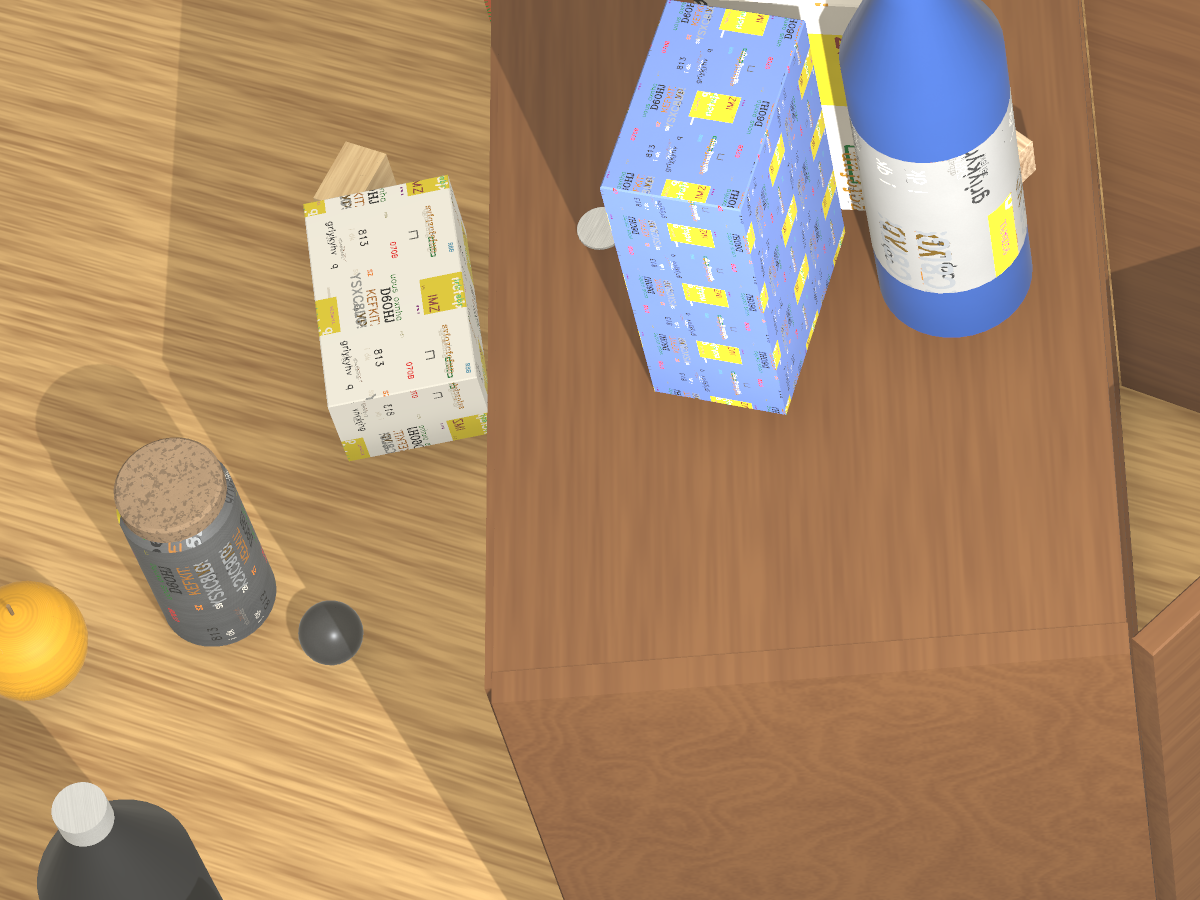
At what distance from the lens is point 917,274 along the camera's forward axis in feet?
6.863

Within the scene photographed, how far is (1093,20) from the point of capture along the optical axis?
7.768 ft

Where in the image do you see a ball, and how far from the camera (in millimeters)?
(330, 632), 2645 millimeters

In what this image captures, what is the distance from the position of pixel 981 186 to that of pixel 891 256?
0.076 metres

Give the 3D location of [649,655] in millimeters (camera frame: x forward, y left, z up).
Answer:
(2068, -23, -98)

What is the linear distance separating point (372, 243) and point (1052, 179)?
688 millimetres

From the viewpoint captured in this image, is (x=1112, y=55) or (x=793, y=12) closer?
(x=793, y=12)

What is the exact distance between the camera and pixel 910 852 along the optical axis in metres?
2.206

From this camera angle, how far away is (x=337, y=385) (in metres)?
2.702

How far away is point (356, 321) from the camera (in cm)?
272.5

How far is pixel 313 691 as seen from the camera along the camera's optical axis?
105.06 inches

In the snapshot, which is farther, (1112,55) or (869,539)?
(1112,55)

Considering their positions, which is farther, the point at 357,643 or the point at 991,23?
the point at 357,643

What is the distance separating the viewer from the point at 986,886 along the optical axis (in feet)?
7.350

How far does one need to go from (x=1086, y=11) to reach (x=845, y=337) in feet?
1.049

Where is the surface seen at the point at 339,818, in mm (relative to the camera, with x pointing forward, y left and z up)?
(2620, 157, -222)

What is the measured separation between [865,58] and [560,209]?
28.0 cm

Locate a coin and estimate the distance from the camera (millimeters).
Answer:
(595, 229), 2198 millimeters

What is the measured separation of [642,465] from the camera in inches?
83.60
